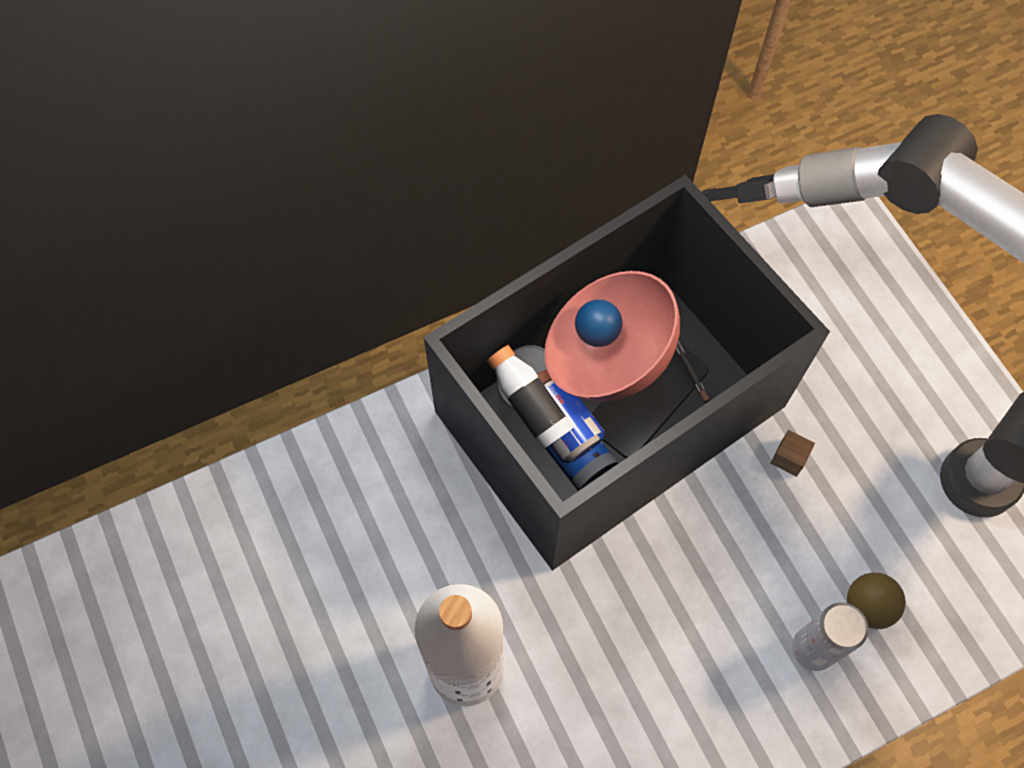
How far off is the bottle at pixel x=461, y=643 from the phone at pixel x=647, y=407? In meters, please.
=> 0.44 m
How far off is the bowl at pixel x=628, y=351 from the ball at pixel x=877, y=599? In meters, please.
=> 0.41 m
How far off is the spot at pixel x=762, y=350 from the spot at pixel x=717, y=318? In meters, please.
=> 0.09 m
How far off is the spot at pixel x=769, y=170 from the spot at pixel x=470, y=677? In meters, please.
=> 1.55 m
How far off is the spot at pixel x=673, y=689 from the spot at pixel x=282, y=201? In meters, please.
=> 0.88 m
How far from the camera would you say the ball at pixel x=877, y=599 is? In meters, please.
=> 1.28 m
